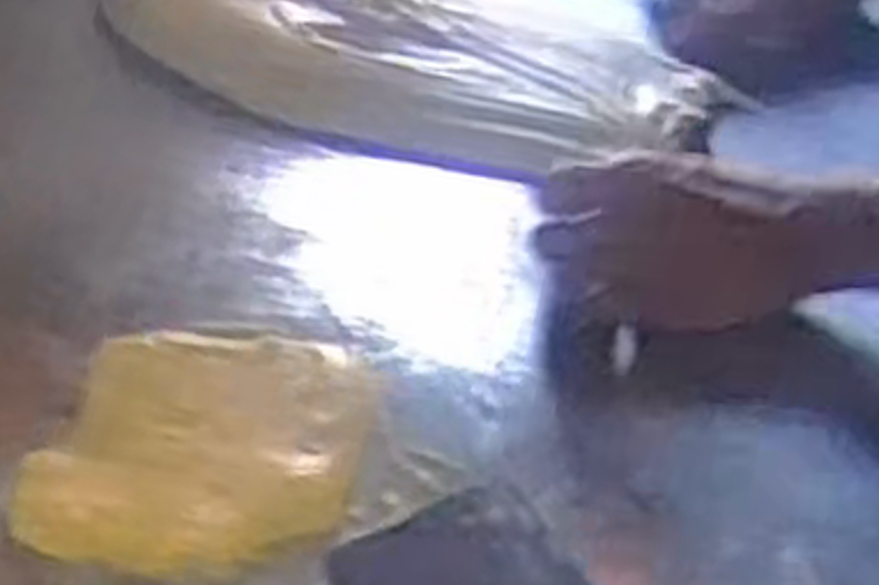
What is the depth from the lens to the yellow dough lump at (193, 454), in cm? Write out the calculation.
Opposite edges: (23, 456), (366, 454)
Actual size across the line of sight ≈ 14.4 cm
Size in pixels = √((366 - 23)² + (456 - 454)²) = 343 px
Focal length ≈ 1710 px
Depth = focal length × actual size / size in pixels = 1710 × 14.4 / 343 = 71.8 cm
